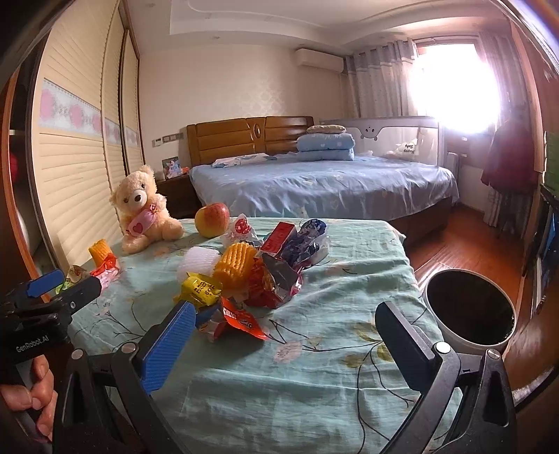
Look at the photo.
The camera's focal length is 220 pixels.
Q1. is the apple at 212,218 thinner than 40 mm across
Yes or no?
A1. No.

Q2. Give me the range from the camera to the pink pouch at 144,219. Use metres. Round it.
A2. 0.45 m.

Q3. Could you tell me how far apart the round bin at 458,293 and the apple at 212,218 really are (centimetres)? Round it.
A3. I'd say 57 cm.

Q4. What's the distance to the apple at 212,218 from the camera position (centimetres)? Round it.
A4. It's about 49 cm away.

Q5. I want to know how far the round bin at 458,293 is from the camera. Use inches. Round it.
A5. Around 13 in.

